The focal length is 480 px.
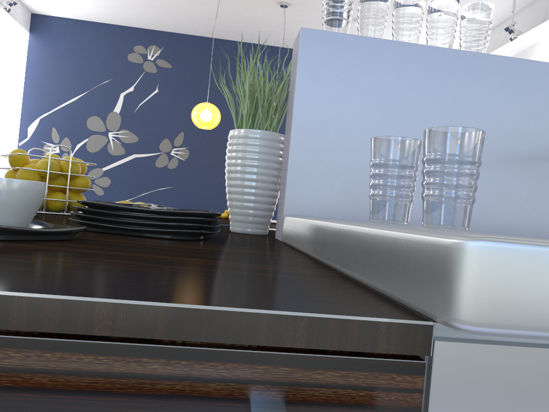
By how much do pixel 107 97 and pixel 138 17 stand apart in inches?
49.4

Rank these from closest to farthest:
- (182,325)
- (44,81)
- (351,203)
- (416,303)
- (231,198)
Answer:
(182,325)
(416,303)
(351,203)
(231,198)
(44,81)

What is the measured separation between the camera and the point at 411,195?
2.16ft

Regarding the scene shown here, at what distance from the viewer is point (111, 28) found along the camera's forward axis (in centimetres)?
713

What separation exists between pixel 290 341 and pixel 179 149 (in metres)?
7.18

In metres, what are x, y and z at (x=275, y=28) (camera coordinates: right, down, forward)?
(0.02, -2.50, 6.71)

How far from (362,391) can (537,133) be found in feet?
3.19

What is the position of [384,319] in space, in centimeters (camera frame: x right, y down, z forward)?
(6, 7, 28)

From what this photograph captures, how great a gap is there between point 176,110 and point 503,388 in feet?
24.0

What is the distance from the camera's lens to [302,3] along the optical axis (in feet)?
19.1

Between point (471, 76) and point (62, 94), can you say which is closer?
point (471, 76)

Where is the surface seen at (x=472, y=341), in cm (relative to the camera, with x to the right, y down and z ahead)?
(12, 8, 29)

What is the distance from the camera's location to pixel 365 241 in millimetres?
425

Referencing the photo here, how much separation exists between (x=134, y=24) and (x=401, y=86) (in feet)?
22.8

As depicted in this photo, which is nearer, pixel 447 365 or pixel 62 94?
pixel 447 365

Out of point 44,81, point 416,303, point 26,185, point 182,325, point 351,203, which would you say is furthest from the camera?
point 44,81

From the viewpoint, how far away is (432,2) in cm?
106

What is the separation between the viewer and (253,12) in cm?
624

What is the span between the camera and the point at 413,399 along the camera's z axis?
0.92 ft

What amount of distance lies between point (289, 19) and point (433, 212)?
6288mm

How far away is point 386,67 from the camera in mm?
1010

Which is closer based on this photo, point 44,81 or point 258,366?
point 258,366

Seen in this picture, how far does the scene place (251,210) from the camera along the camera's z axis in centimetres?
112
